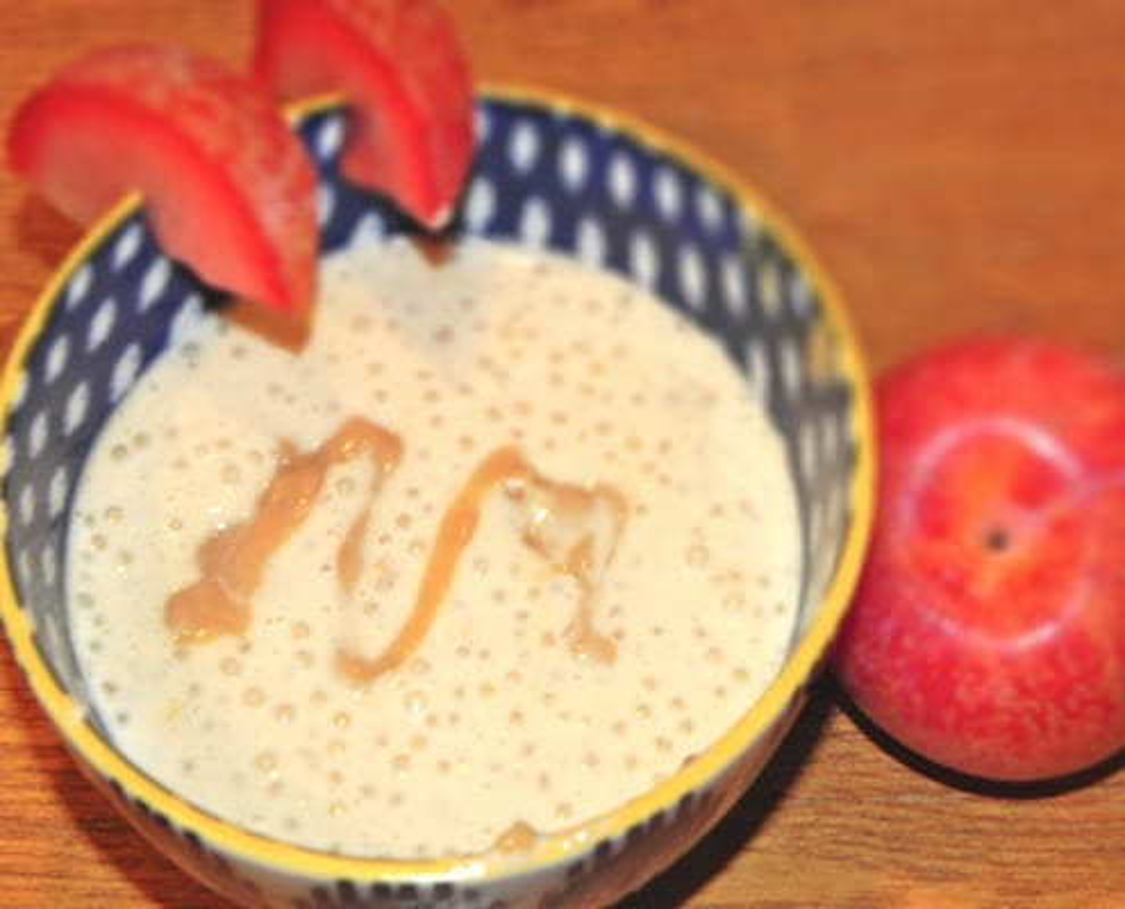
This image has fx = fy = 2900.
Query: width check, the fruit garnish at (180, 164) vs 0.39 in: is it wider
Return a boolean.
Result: True
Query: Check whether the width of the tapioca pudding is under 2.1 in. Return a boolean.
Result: False
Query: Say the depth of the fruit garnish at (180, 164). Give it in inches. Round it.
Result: 16 in
